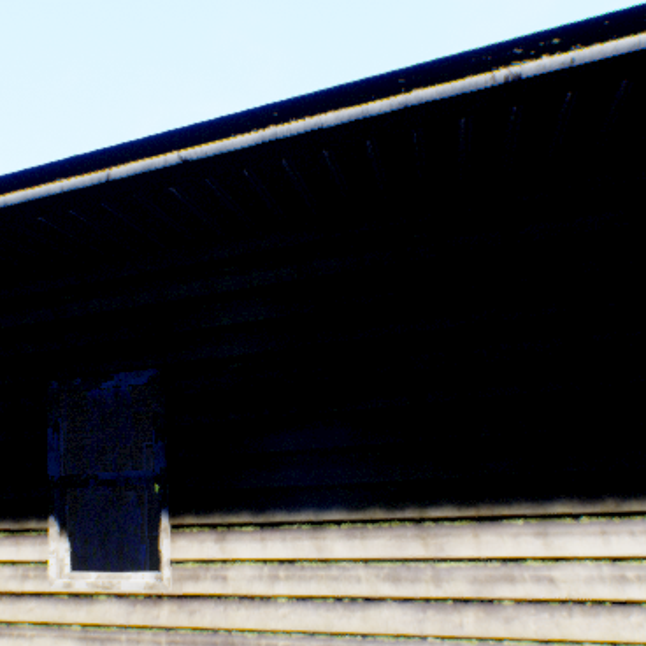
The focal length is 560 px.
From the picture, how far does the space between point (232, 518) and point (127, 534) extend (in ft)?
17.3

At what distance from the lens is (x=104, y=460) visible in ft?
25.5

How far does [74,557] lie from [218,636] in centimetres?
424

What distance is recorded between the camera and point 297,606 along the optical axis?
3.49 m

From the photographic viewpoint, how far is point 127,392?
8667mm

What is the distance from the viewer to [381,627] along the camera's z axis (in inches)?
132

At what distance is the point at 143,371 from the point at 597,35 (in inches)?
128

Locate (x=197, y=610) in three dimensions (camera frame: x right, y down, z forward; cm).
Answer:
(-88, 200, 363)

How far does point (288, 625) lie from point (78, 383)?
7.82 feet

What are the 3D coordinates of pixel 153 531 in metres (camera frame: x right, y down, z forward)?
(-4.60, 5.62, 14.20)

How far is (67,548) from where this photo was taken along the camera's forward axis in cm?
401

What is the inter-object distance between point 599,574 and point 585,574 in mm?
71

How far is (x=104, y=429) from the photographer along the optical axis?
7.91 m

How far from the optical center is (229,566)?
3.65 meters

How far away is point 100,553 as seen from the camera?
289 inches

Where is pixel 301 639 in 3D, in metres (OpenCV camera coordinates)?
(-0.15, 2.07, 3.44)

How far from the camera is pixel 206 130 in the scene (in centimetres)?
286

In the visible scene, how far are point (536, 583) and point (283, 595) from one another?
1553 millimetres
